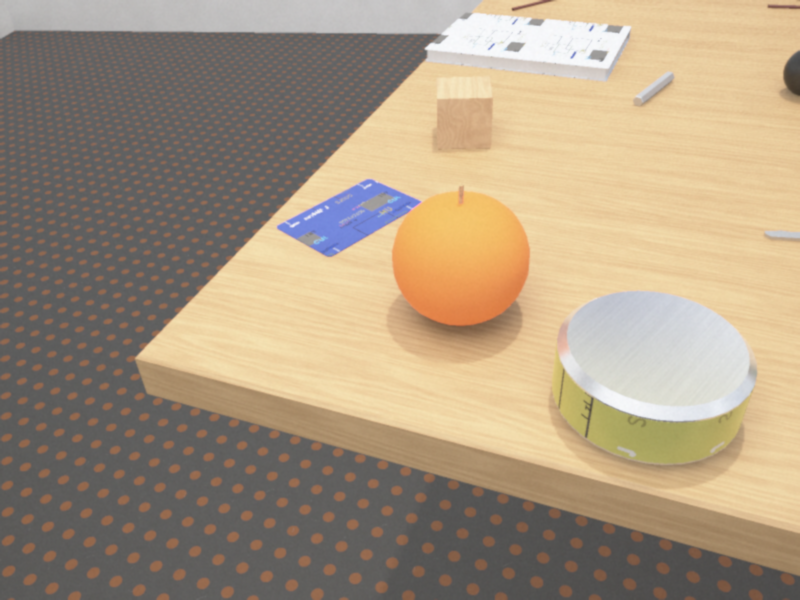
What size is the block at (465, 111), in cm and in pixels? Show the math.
True size ≈ 5.4 cm
Endpoints: (465, 77), (465, 148)
Size in the image = 148 - 77 = 71 px
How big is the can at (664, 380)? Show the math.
True size ≈ 8.0 cm
Endpoints: (555, 353), (748, 401)
Size in the image = √((748 - 555)² + (401 - 353)²) = 199 px
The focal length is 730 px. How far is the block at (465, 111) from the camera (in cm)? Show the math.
Distance from the camera = focal length × true size / size in the image = 730 × 5.4 / 71 = 55.5 cm
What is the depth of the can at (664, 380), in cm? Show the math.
Distance from the camera = focal length × true size / size in the image = 730 × 8.0 / 199 = 29.3 cm
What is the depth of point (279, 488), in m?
1.481
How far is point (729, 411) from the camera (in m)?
0.297
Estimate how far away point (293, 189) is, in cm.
245.5
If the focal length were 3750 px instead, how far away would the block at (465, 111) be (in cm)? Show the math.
Distance from the camera = focal length × true size / size in the image = 3750 × 5.4 / 71 = 285.2 cm
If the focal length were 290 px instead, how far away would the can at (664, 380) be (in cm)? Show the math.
Distance from the camera = focal length × true size / size in the image = 290 × 8.0 / 199 = 11.7 cm
